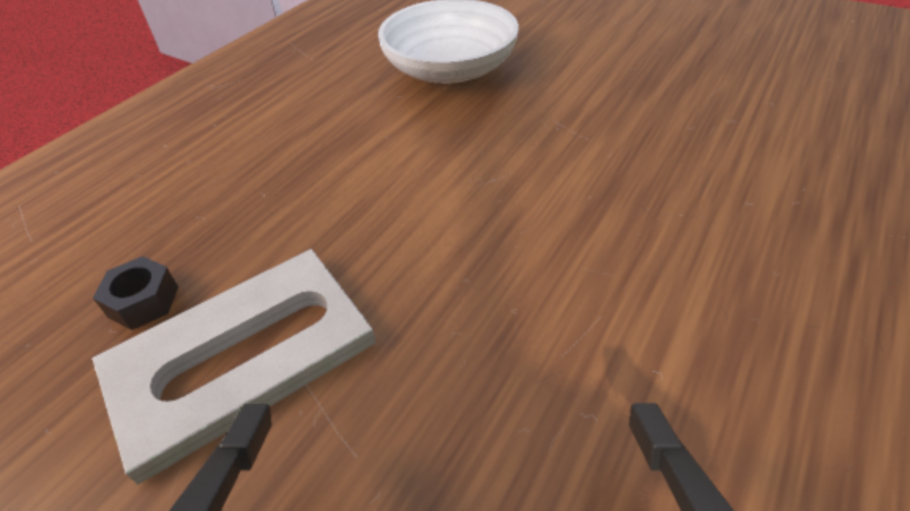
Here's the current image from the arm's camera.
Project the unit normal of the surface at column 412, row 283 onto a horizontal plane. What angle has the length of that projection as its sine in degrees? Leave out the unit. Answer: 0
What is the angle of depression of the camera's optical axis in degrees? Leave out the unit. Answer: 47
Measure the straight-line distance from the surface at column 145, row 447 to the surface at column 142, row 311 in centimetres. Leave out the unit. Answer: 6.3
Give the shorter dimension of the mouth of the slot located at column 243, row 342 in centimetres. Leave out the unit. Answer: 1.8
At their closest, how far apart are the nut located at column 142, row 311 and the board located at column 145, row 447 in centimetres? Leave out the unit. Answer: 1.2
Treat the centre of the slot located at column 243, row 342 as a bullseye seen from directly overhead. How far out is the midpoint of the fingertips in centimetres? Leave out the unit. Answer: 9.0
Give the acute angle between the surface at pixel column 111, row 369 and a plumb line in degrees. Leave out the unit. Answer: 90
